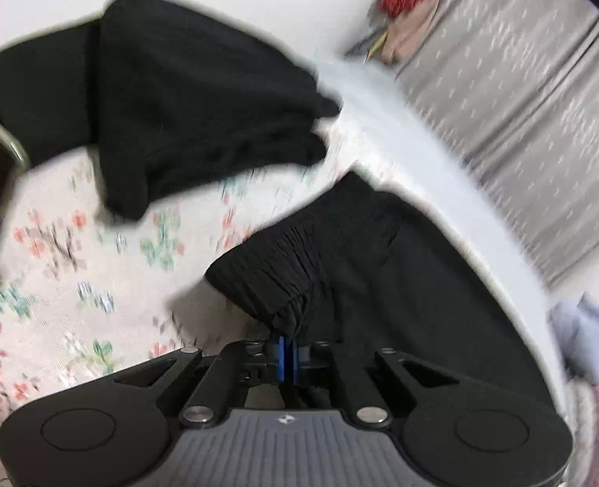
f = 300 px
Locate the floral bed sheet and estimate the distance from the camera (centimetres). (78, 275), 15.1 centimetres
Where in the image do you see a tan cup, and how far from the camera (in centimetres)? This image doesn't seem to have a tan cup in it.
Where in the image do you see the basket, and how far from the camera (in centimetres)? I don't see the basket anywhere in the frame.
